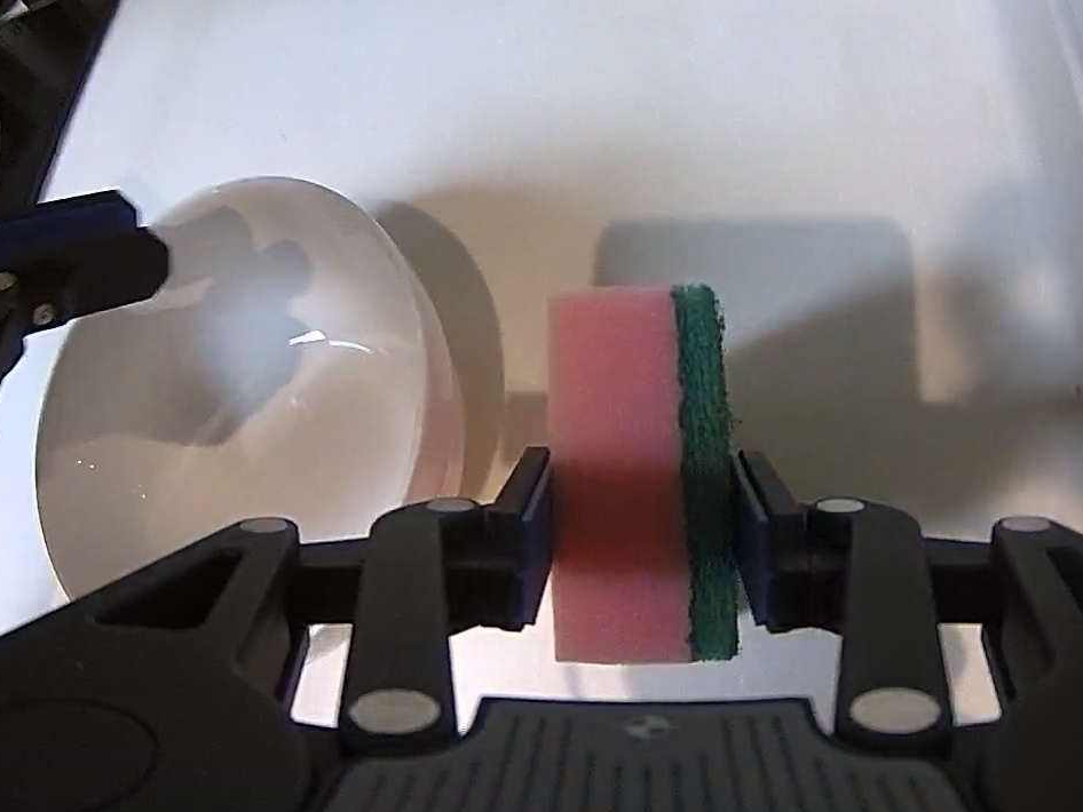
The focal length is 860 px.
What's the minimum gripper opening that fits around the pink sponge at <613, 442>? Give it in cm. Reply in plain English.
Measured across, the pink sponge at <613, 442> comes to 2.9cm.
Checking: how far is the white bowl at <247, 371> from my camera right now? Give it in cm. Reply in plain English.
In this image, the depth of the white bowl at <247, 371> is roughly 30.3cm.
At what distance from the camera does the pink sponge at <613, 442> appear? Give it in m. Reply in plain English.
From the viewpoint of this photo, the pink sponge at <613, 442> is 0.138m away.
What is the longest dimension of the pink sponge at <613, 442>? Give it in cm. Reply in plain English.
The longest measurement of the pink sponge at <613, 442> is around 6.4cm.
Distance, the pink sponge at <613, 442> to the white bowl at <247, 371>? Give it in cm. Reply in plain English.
The distance from the pink sponge at <613, 442> to the white bowl at <247, 371> is 22.2cm.
